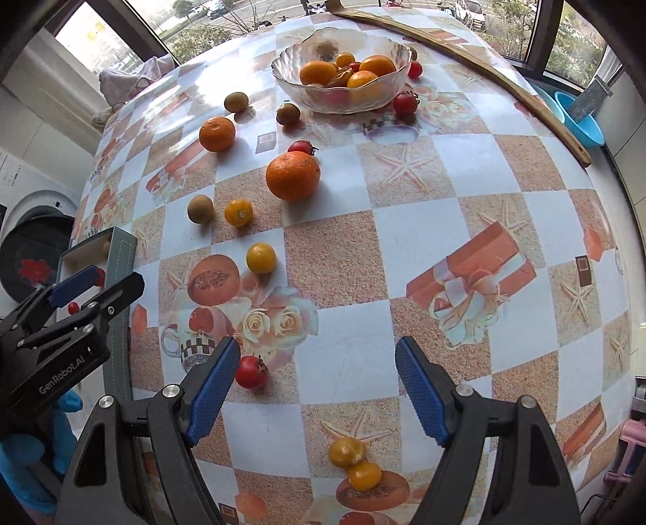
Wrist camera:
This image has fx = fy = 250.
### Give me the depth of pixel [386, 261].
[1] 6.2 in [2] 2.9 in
1

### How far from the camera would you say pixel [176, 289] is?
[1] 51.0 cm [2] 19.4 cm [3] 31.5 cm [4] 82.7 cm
2

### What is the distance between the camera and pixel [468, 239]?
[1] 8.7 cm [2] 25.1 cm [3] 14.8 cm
3

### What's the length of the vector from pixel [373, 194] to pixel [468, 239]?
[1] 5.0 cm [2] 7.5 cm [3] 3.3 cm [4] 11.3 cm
2

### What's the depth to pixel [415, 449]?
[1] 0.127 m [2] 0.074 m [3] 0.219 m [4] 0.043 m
1

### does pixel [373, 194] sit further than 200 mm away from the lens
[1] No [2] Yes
1

